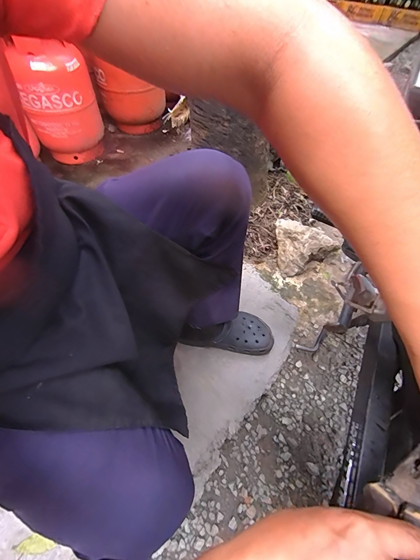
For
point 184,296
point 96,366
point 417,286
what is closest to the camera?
point 417,286

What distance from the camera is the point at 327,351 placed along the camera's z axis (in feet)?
2.508

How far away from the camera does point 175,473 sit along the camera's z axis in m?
0.353

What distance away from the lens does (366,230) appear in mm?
179

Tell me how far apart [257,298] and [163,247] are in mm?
478

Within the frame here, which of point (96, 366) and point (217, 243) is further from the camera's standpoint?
point (217, 243)

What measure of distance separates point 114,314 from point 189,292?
0.168m

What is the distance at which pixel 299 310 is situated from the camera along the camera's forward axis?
841 millimetres

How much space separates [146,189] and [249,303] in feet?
1.685

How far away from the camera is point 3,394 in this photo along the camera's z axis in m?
0.312

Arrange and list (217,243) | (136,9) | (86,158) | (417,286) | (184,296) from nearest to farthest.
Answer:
(136,9) < (417,286) < (217,243) < (184,296) < (86,158)

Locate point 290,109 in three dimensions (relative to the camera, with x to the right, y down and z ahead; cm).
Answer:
(5.1, -11.0, 17.3)

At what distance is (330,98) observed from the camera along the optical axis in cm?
15.9

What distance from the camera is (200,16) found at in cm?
15.1

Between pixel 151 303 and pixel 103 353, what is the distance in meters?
0.127

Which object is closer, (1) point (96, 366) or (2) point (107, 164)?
(1) point (96, 366)

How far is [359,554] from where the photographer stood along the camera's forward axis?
0.165 m

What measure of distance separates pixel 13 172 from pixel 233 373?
619mm

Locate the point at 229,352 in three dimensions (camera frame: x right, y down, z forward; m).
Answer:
(0.053, 0.201, 0.724)

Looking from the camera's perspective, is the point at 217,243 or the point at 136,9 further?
the point at 217,243

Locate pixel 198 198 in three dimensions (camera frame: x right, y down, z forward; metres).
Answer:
(-0.018, -0.118, 0.388)

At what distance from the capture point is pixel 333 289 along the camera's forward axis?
2.883 ft

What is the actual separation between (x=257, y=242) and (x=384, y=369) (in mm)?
618
